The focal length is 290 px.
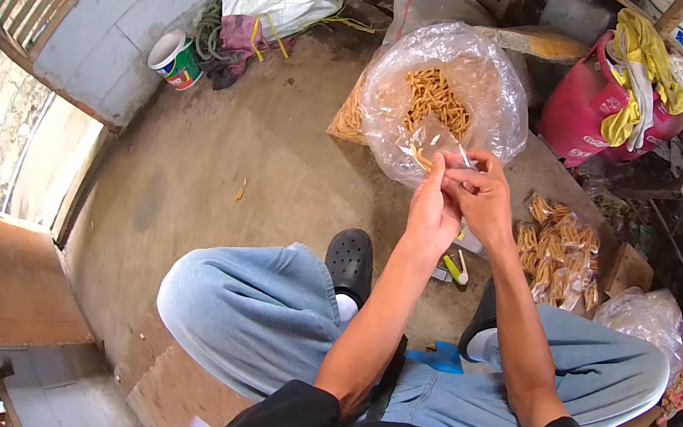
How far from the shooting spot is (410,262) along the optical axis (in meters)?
0.351

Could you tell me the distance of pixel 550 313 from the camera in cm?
46.4

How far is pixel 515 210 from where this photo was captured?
697mm

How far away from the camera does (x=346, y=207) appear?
784 millimetres

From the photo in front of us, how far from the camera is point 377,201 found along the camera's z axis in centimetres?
77.1

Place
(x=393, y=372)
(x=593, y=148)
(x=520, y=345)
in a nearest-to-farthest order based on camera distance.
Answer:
1. (x=520, y=345)
2. (x=393, y=372)
3. (x=593, y=148)

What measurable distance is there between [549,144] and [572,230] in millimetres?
270

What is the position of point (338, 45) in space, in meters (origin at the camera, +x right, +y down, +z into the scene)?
(-0.026, -0.573, 0.883)

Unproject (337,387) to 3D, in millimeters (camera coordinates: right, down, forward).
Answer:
(-12, 224, 327)

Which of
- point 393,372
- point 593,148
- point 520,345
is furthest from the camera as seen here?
point 593,148

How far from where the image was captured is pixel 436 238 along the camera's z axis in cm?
35.1

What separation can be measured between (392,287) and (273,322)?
0.156m

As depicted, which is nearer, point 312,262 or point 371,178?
point 312,262

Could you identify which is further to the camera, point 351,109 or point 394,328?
point 351,109

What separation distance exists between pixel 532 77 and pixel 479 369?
0.838 metres

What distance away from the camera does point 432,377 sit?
16.67 inches

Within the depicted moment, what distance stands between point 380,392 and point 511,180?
637mm

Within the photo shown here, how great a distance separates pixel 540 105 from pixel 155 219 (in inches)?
51.85

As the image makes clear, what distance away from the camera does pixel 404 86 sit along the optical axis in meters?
0.562

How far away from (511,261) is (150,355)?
3.694 ft

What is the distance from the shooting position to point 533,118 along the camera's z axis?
699 millimetres

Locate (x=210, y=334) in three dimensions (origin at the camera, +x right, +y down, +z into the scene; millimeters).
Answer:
(-149, 134, 281)
